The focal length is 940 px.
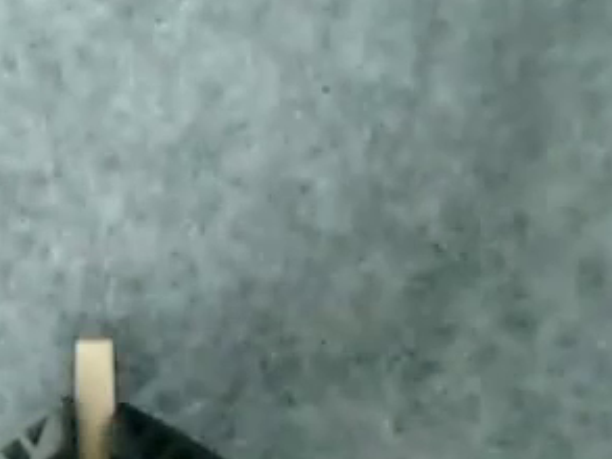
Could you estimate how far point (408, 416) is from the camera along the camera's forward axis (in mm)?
128

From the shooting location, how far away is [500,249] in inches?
5.05

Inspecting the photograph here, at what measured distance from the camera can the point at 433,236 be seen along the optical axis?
4.95 inches

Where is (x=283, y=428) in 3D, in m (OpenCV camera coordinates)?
(-0.003, 0.026, 0.124)

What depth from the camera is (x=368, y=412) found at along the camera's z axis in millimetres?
127

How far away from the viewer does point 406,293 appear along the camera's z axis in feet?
0.413

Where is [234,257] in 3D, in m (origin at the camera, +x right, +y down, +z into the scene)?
(-0.009, 0.004, 0.120)

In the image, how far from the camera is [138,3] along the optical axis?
0.372 ft

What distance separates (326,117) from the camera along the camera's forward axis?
12.1 centimetres

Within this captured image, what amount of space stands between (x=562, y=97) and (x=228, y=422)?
0.195 feet

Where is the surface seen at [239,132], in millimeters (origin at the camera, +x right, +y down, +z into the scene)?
(-8, -12, 118)

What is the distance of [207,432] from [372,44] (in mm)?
53

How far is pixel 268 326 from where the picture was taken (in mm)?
122

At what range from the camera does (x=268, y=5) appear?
117mm

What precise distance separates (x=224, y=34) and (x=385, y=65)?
2.0cm

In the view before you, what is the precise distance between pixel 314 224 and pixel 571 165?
0.034m

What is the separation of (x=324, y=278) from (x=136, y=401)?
0.096ft
